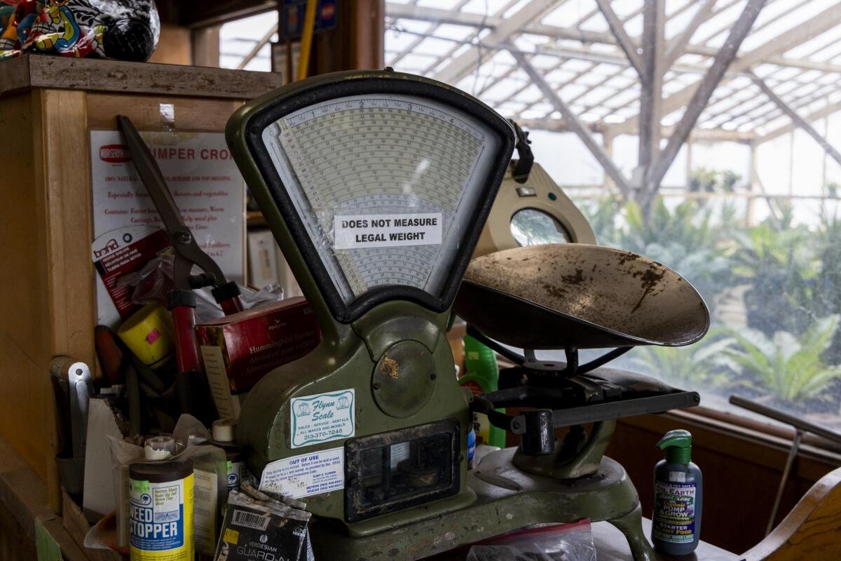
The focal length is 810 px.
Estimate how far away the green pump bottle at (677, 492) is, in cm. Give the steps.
Edge pixels: (680, 429), (675, 556)
Physical span ≈ 17.5 cm
Apparent span = √((680 - 675)² + (556 - 429)²) = 127 px
Depth = focal length · physical span / apparent span = 810 · 17.5 / 127 = 111.6 cm
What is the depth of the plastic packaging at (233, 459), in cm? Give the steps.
Edge pixels: (220, 418), (235, 488)
Physical span ≈ 7.8 cm
Apparent span = √((235 - 220)² + (488 - 418)²) = 72 px
Depth = focal length · physical span / apparent span = 810 · 7.8 / 72 = 87.8 cm
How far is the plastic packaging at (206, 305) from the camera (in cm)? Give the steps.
Edge pixels: (118, 281), (283, 298)
Physical span ≈ 24.9 cm
Apparent span = √((283 - 118)² + (298 - 281)²) = 166 px
Depth = focal length · physical span / apparent span = 810 · 24.9 / 166 = 121.5 cm
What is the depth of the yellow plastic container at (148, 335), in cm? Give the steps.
Edge pixels: (132, 315), (169, 358)
Physical span ≈ 8.3 cm
Apparent span = √((169 - 132)² + (358 - 315)²) = 57 px
Depth = focal length · physical span / apparent span = 810 · 8.3 / 57 = 117.9 cm
